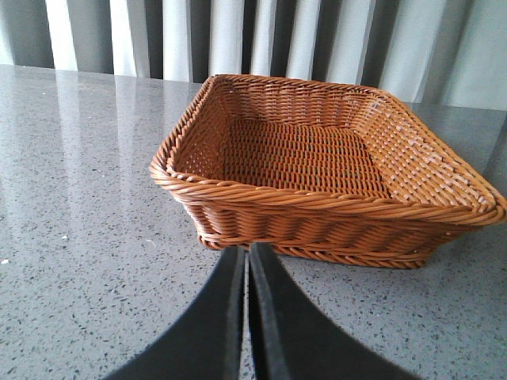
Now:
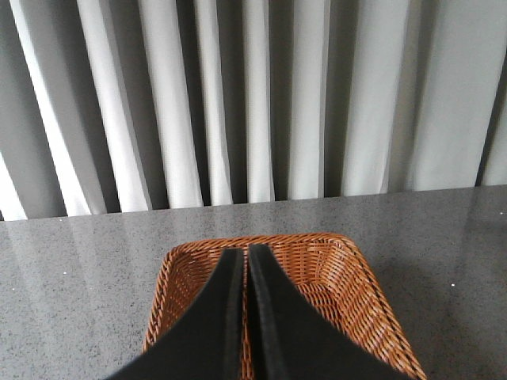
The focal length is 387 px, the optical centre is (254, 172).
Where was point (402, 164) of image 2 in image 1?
[441, 77]
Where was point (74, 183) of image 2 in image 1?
[127, 38]
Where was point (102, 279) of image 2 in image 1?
[144, 109]
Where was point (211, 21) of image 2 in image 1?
out of view
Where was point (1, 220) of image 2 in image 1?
[53, 68]
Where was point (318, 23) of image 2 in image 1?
out of view
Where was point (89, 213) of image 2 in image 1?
[134, 75]
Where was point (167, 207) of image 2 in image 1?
hidden
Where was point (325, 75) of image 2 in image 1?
out of view
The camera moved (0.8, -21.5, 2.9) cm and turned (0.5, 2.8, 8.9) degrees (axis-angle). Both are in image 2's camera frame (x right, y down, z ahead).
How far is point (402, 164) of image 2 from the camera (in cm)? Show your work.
Same point in image 1: (441, 77)
Lens distortion: small
Without the rotation = (441, 77) rotated by (-0.5, -2.8, -8.9) degrees = (402, 57)
Disparity in y = 57 - 164 = -107 px
Pixels from centre = 57 - 172 = -115 px
Depth = (focal length × move down - pixels from centre × move ahead) / disparity = (387 × (-21.5) - (-115) × 2.9) / (-107) = (-8320.5 - (-333.5)) / (-107) = -7987 / (-107) = 74.6 cm
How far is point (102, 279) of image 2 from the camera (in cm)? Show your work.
Same point in image 1: (144, 109)
Lens distortion: small
Without the rotation = (144, 109) rotated by (-0.5, -2.8, -8.9) degrees = (115, 131)
Disparity in y = 131 - 279 = -148 px
Pixels from centre = 131 - 172 = -41 px
Depth = (focal length × move down - pixels from centre × move ahead) / disparity = (387 × (-21.5) - (-41) × 2.9) / (-148) = (-8320.5 - (-118.9)) / (-148) = -8201.6 / (-148) = 55.4 cm
